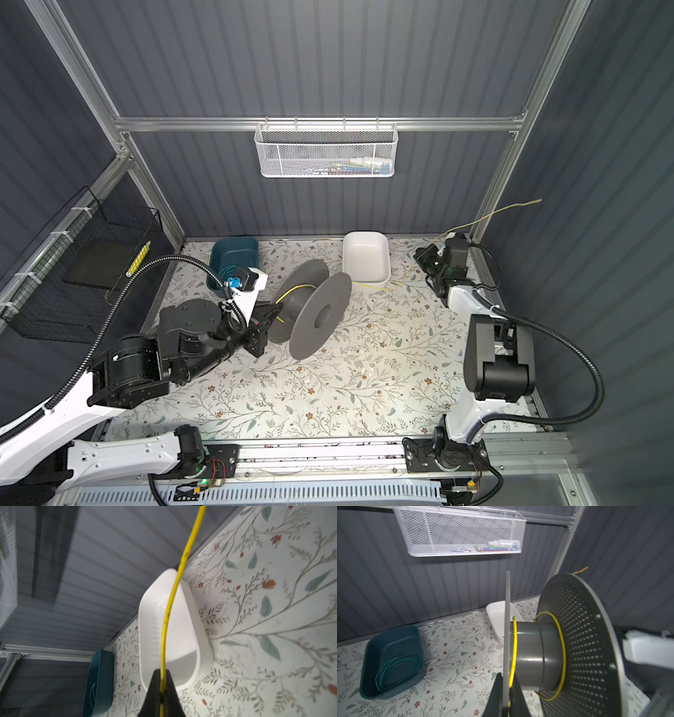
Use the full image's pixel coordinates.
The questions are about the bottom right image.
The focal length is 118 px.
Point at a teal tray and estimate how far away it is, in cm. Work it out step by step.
Pixel: (373, 645)
Opposite edges: (383, 631), (395, 695)
Apparent size = √((395 - 383)² + (695 - 631)²) = 65 px
Physical size ≈ 24.5 cm
Distance = focal length · physical size / apparent size = 118 · 24.5 / 65 = 44.5 cm
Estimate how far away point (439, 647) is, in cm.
53.4
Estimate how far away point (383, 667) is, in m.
0.444
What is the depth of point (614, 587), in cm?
56.7
